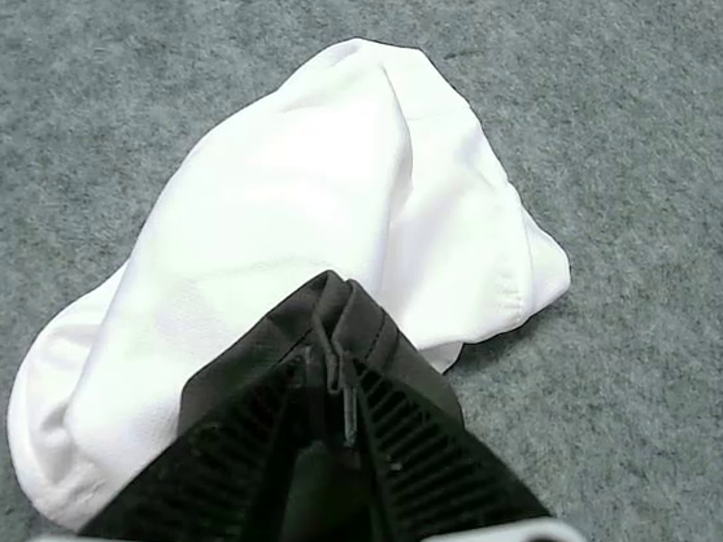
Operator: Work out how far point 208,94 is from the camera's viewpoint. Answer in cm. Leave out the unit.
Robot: 26.9
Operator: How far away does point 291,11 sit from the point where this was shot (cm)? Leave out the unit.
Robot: 30.0
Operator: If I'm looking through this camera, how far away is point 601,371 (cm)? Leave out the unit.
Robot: 23.2
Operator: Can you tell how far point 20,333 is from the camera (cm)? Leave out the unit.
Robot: 21.1
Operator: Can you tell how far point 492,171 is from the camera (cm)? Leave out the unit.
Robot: 25.2
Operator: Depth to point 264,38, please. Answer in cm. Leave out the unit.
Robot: 28.9
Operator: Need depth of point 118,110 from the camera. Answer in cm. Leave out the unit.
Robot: 25.8
